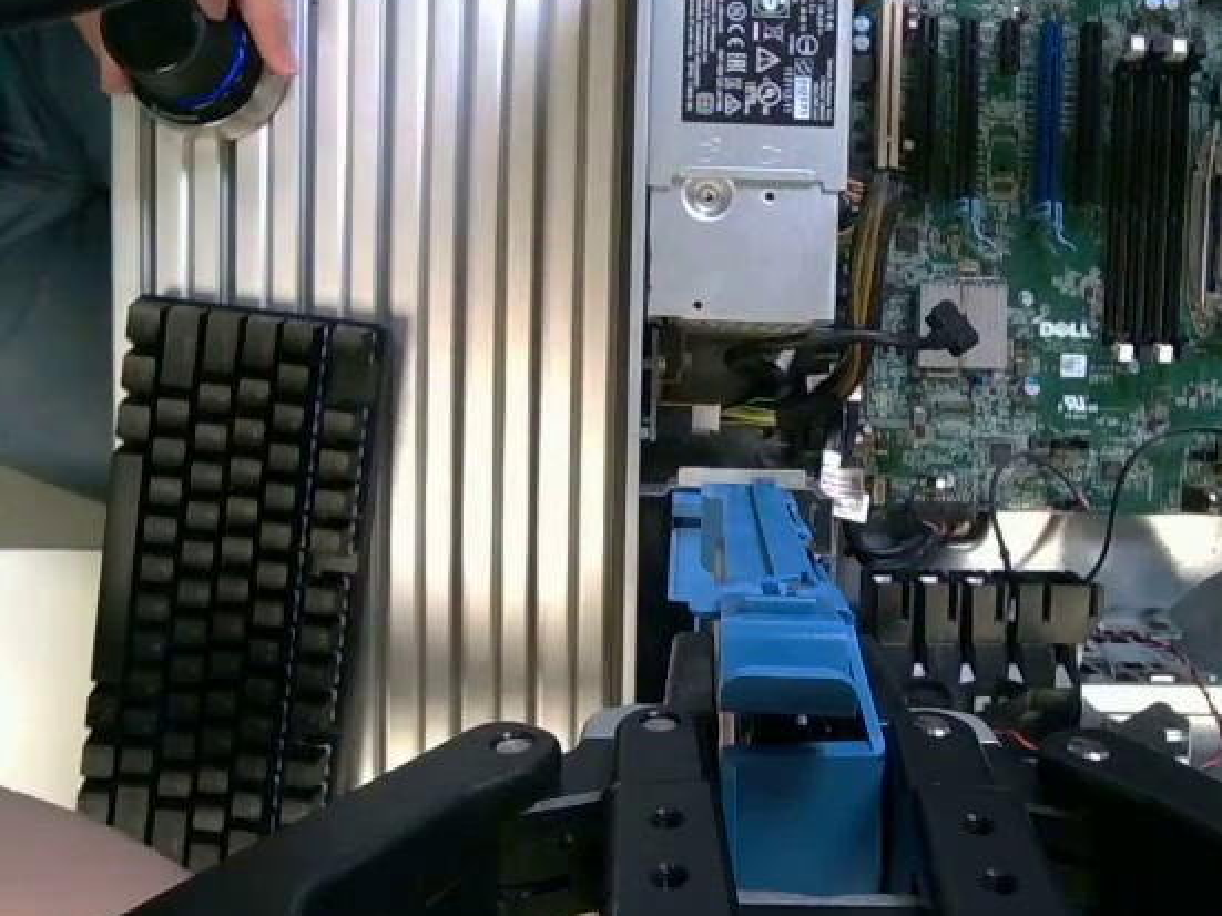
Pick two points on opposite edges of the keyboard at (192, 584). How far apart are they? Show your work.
True span: about 12.1 cm
Edge pixels: (102, 575), (353, 602)
Span in the image = sqrt((353 - 102)^2 + (602 - 575)^2) = 252 px
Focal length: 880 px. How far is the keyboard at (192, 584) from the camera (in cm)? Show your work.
Distance = focal length * true span / span in the image = 880 * 12.1 / 252 = 42.3 cm
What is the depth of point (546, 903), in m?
0.10
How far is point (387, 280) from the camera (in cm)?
45.1
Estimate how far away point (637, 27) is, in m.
0.28
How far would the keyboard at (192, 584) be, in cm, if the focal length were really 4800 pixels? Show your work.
Distance = focal length * true span / span in the image = 4800 * 12.1 / 252 = 230.5 cm
